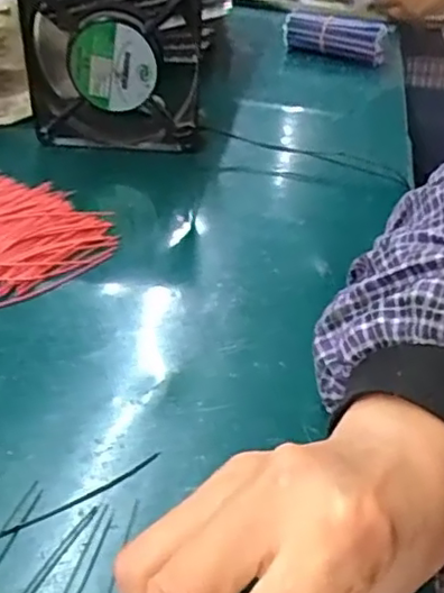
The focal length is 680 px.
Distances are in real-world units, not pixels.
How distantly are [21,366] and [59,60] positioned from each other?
1.042 ft

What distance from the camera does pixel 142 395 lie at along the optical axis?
1.049 ft

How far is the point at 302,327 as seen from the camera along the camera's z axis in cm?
36.4

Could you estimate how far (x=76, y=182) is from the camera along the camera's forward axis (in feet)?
1.679

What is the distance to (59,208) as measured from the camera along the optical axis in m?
0.433

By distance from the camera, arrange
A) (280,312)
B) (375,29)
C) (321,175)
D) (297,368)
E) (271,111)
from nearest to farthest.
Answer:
(297,368) < (280,312) < (321,175) < (271,111) < (375,29)

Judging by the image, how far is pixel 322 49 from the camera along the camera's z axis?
72.3 centimetres

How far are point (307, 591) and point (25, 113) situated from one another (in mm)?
461

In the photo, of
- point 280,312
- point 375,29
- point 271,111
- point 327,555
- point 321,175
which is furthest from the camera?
point 375,29

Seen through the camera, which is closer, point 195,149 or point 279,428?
point 279,428

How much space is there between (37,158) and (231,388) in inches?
11.07

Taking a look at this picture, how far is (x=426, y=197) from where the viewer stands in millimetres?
353

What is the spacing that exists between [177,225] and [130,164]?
0.095 meters

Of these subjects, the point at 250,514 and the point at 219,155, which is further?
the point at 219,155

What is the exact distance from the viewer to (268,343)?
1.169ft

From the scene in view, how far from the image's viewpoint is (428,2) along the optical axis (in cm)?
80.3

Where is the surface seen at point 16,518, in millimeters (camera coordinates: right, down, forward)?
(-81, 88, 262)

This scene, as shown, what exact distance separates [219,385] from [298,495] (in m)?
0.146

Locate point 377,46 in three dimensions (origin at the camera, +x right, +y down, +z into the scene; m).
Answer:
(0.155, -0.247, 0.705)

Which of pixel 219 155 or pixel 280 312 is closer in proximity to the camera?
pixel 280 312

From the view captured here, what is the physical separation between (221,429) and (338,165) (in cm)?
27.4

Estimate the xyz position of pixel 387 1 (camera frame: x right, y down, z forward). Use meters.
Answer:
(0.192, -0.338, 0.825)

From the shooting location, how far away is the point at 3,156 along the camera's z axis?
521 mm
